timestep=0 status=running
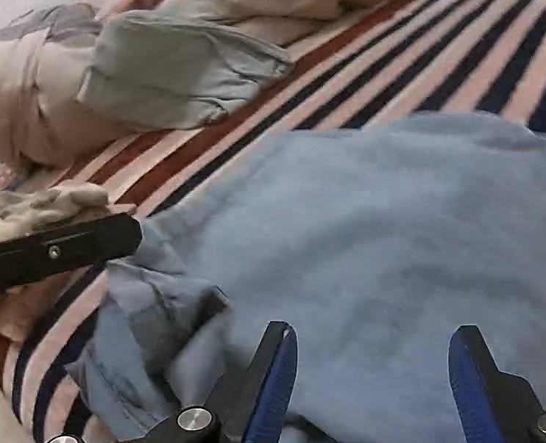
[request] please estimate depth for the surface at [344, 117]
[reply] I'd say 50.6 centimetres.
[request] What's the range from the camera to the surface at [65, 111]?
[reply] It's 73.1 centimetres away.
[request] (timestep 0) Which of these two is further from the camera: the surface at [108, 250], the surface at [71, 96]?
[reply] The surface at [71, 96] is further away.
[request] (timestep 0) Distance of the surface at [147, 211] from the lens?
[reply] About 51.0 centimetres from the camera.
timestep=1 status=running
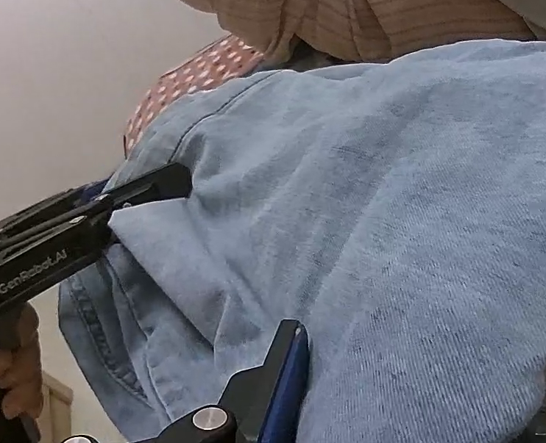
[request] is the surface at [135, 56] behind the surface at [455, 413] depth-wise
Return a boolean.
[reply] true
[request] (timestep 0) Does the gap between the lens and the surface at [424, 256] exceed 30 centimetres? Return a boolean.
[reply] false
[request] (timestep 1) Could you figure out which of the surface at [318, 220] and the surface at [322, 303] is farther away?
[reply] The surface at [318, 220] sits farther back.
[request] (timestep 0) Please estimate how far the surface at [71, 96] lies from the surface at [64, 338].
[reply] I'd say 49.0 centimetres.
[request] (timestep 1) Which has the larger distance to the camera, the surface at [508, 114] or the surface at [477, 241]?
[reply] I think the surface at [508, 114].
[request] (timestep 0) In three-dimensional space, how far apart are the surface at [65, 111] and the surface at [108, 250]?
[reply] Close to 65.1 centimetres.
